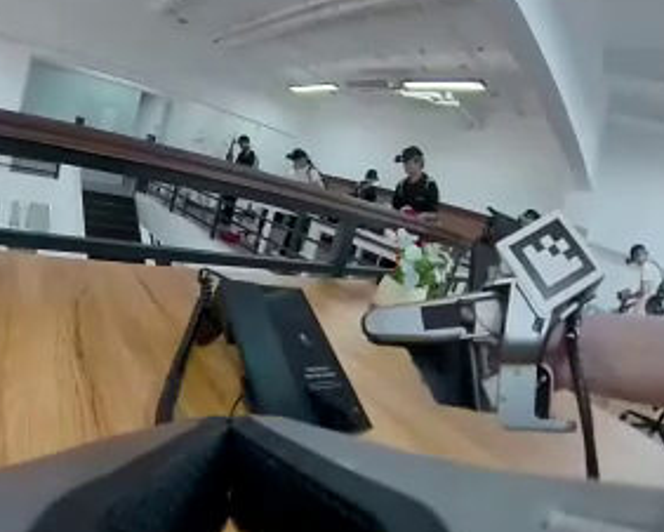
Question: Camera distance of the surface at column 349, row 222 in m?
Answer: I'd estimate 1.16 m.

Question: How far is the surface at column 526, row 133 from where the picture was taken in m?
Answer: It's about 5.20 m away.

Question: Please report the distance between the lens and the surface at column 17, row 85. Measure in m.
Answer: I'd estimate 3.79 m.

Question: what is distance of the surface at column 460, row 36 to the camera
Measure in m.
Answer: I'd estimate 4.28 m.

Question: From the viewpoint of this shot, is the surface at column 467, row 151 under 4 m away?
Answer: No.

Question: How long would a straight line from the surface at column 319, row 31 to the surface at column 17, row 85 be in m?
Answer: Around 5.10 m, point to point.

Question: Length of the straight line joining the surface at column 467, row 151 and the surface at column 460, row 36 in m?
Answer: Straight line: 1.76 m.

